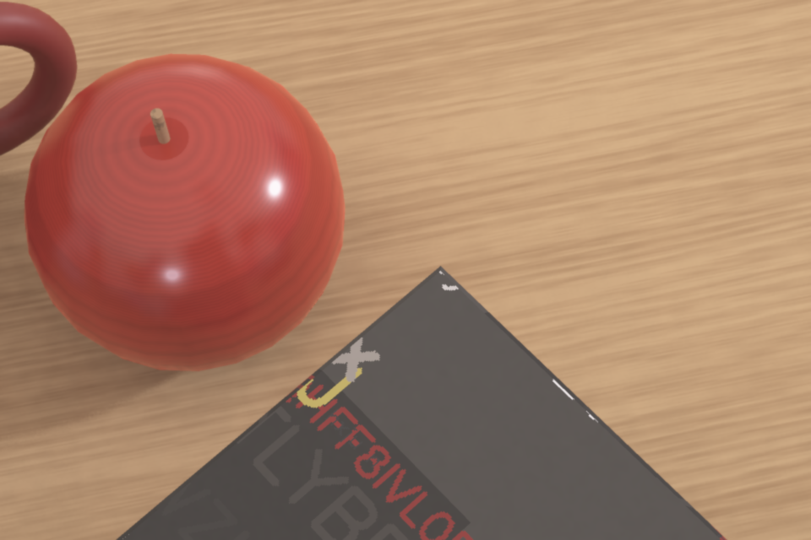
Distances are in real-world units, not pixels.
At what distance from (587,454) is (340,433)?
30mm

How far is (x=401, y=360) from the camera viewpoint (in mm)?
203

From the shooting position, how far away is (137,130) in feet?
1.13

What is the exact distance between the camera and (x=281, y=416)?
0.657ft

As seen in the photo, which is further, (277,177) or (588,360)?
(588,360)

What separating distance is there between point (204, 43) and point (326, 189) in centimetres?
9.3

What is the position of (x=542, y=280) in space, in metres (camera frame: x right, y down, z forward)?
(0.034, 0.003, 0.400)

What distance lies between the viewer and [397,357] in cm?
20.3

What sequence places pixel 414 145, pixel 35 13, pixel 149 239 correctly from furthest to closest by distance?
pixel 414 145
pixel 35 13
pixel 149 239

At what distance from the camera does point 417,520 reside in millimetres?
194

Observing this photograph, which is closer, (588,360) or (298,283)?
(298,283)

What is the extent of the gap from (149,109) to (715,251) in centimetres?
14.5

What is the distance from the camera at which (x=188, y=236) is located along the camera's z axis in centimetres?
33.8

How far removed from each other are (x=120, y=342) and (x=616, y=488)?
0.598 feet

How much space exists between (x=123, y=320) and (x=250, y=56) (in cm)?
10.8

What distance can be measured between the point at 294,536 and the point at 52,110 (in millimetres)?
223

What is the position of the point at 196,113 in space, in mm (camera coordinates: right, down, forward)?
(-44, -33, 346)

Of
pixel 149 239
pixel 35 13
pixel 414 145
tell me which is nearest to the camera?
pixel 149 239

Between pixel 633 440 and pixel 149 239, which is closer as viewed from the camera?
pixel 149 239

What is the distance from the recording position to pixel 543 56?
1.404ft

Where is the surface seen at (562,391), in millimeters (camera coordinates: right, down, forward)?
(19, 15, 201)

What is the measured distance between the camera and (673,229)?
1.329 ft

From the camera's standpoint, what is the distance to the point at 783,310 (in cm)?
39.5
